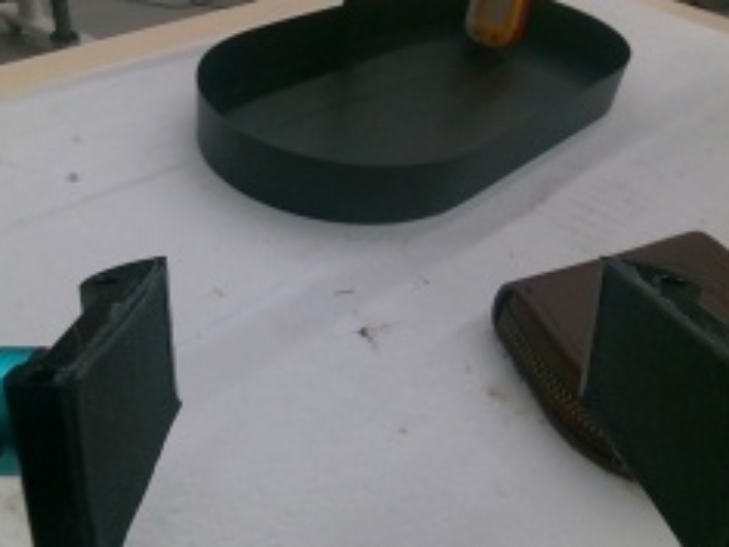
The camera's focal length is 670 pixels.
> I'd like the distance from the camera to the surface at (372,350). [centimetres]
24 centimetres.
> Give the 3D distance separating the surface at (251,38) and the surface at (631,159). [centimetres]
22 centimetres.
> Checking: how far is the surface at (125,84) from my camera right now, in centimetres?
37 centimetres.
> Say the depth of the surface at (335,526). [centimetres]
19 centimetres.
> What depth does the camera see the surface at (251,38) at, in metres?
0.37 metres.
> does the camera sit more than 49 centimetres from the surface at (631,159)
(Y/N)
N.
